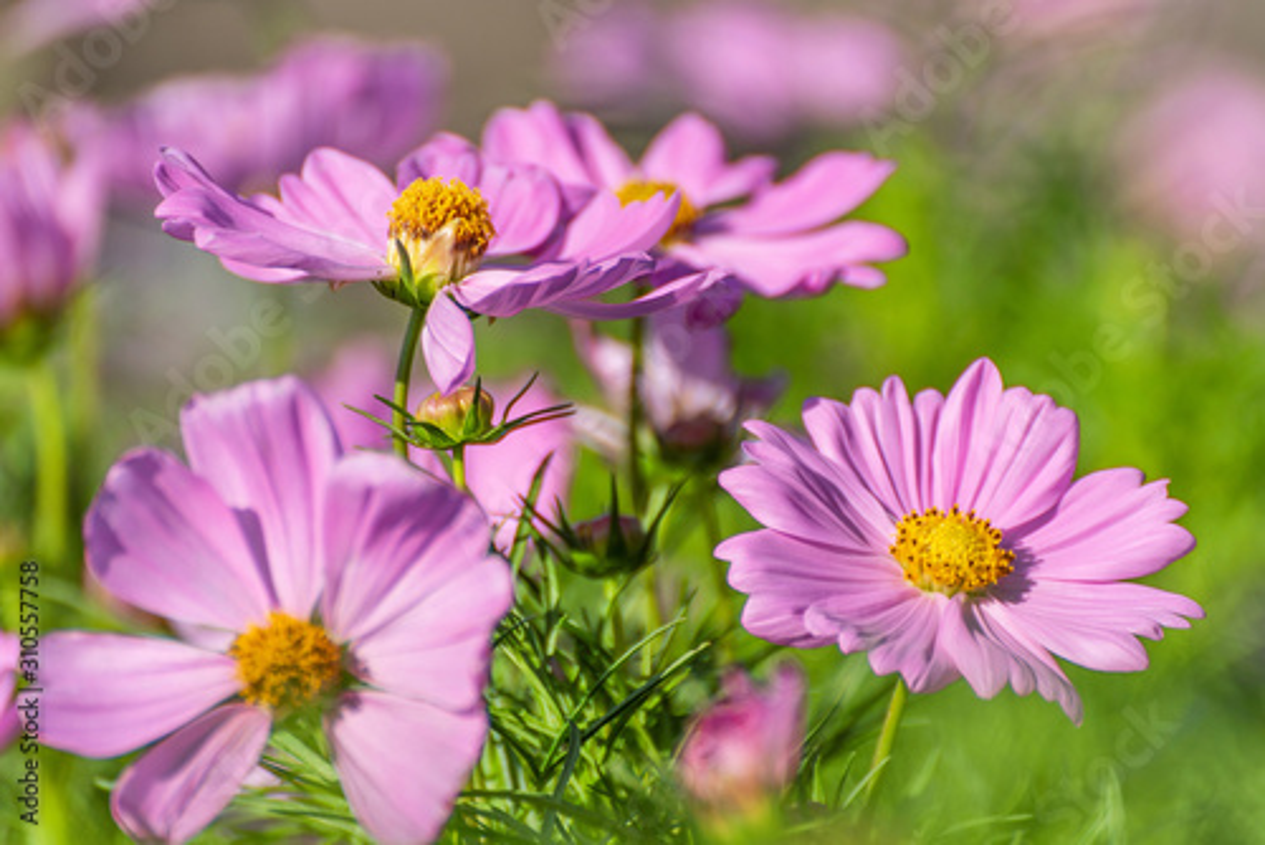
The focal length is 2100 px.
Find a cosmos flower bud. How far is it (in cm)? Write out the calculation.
Pixel: (745, 750)
Endpoints: (709, 826), (788, 664)
Apparent size = √((788 − 709)² + (826 − 664)²) = 180 px
True size ≈ 2.1 cm
Distance from the camera = focal length × true size ÷ apparent size = 2100 × 2.1 ÷ 180 = 24.5 cm
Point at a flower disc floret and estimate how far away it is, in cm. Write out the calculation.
Pixel: (950, 552)
Endpoints: (896, 540), (1013, 565)
Apparent size = √((1013 − 896)² + (565 − 540)²) = 120 px
True size ≈ 1.6 cm
Distance from the camera = focal length × true size ÷ apparent size = 2100 × 1.6 ÷ 120 = 28.0 cm
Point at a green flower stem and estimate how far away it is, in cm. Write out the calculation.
Pixel: (49, 461)
Endpoints: (44, 357), (54, 560)
Apparent size = √((54 − 44)² + (560 − 357)²) = 203 px
True size ≈ 3.9 cm
Distance from the camera = focal length × true size ÷ apparent size = 2100 × 3.9 ÷ 203 = 40.3 cm
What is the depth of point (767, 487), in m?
0.275
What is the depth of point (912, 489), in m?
0.299
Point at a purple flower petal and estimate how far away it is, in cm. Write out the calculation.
Pixel: (269, 474)
Endpoints: (244, 385), (309, 613)
Apparent size = √((309 − 244)² + (613 − 385)²) = 237 px
True size ≈ 3.1 cm
Distance from the camera = focal length × true size ÷ apparent size = 2100 × 3.1 ÷ 237 = 27.5 cm
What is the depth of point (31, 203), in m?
0.408
